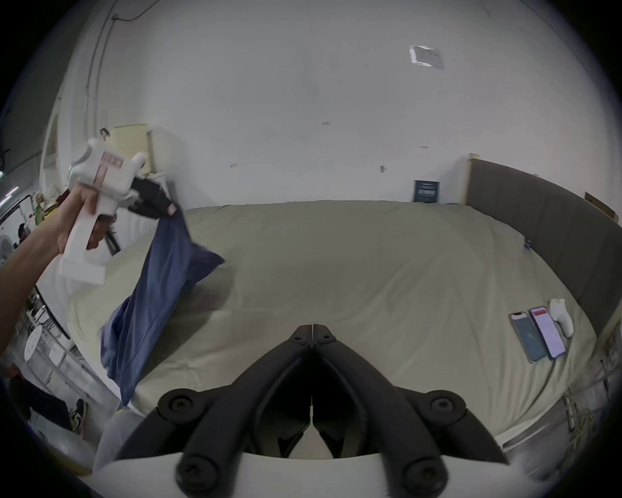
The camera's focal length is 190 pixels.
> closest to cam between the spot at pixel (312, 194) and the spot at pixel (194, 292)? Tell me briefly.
Closer: the spot at pixel (194, 292)
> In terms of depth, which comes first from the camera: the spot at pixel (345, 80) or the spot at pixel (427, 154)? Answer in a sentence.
Pretty sure it's the spot at pixel (345, 80).
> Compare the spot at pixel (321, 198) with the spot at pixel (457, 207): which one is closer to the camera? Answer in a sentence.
The nearer one is the spot at pixel (457, 207).
